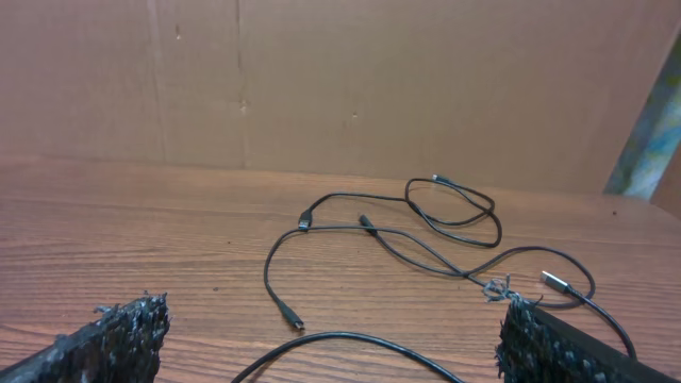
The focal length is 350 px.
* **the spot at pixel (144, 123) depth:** 61.3 cm
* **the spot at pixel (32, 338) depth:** 28.9 cm
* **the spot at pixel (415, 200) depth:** 56.5 cm
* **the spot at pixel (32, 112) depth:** 61.1 cm
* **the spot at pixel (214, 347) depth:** 29.1 cm
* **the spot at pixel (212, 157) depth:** 63.6 cm
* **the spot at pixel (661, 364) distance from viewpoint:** 30.1 cm
